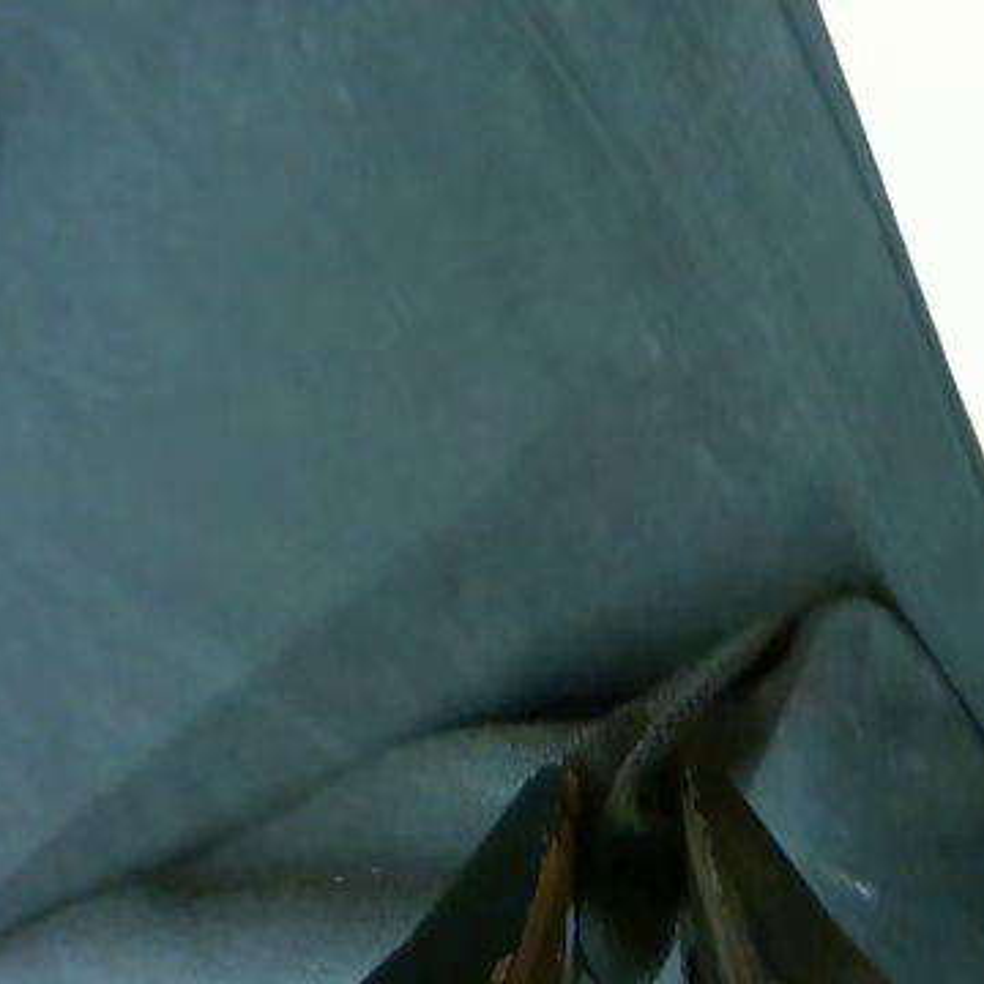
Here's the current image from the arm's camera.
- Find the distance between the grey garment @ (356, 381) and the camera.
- 17.8cm
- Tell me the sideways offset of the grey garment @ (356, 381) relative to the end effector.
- 5.5cm to the left
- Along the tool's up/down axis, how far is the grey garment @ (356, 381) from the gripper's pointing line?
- 1.7cm up
